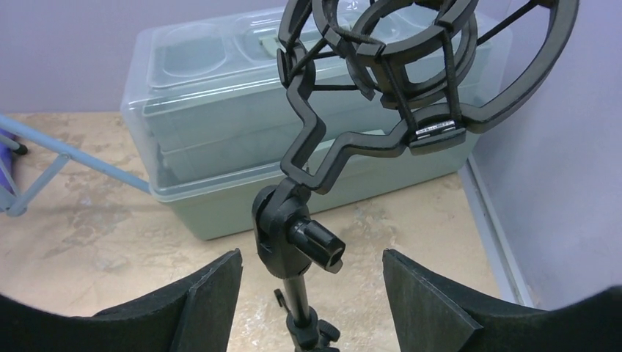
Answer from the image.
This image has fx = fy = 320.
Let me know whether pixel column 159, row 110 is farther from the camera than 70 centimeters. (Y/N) N
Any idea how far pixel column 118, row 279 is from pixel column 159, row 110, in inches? 9.5 inches or so.
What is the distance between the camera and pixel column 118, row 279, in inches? 15.4 inches.
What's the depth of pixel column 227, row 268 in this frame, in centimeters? Pixel column 227, row 268 sits about 11.9 centimeters away.
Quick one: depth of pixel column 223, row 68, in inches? Its depth is about 12.2 inches.
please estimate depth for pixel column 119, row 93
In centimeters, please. About 62.8 centimeters.
